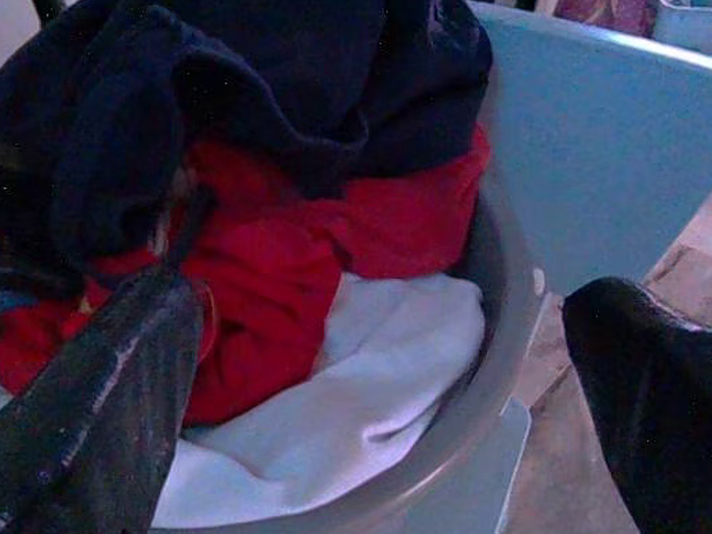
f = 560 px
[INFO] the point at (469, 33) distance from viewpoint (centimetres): 32
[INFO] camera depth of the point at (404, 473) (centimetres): 19
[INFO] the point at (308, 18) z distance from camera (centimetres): 28
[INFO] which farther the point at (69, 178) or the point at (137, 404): point at (69, 178)
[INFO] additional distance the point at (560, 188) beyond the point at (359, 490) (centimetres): 21
